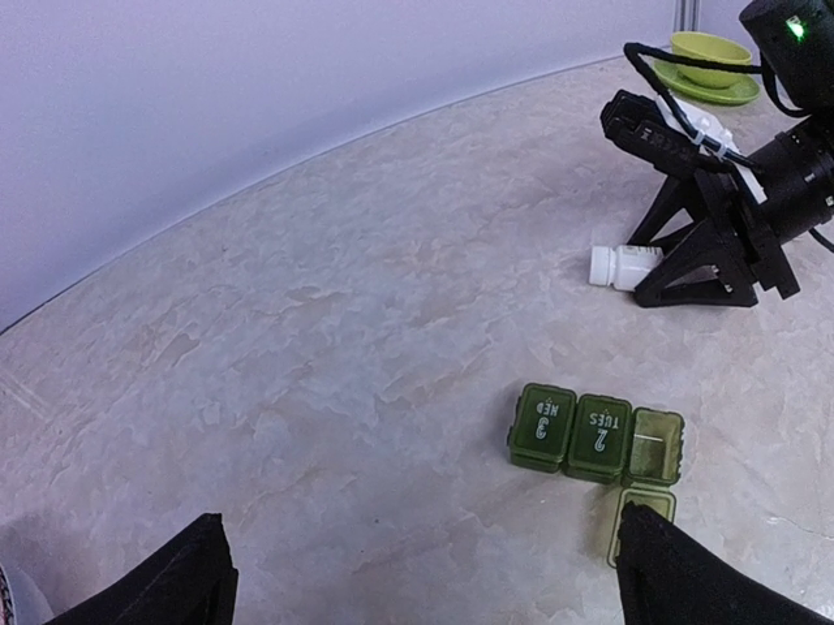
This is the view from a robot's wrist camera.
tcp to the white pill bottle at (620, 266) along the approach axis, how far
In centimeters, please.
20.0 centimeters
Which way is the white pill bottle at (620, 266) from the gripper, left or right?
right
